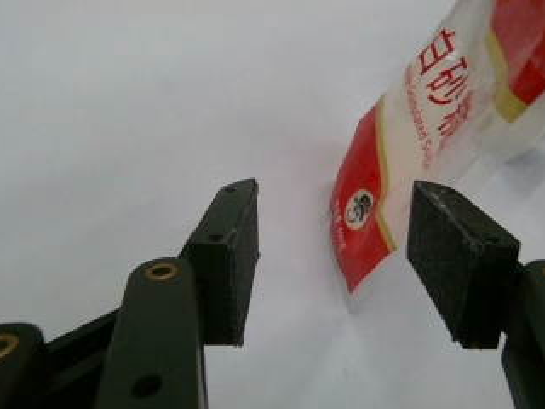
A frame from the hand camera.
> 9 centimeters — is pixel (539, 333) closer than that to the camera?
Yes
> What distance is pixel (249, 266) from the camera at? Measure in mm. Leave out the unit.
95
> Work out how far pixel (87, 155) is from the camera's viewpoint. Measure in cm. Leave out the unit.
22.5
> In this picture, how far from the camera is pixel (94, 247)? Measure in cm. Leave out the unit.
19.7
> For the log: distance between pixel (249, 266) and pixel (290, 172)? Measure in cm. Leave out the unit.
16.4
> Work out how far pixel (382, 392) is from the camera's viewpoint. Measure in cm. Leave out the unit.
18.6
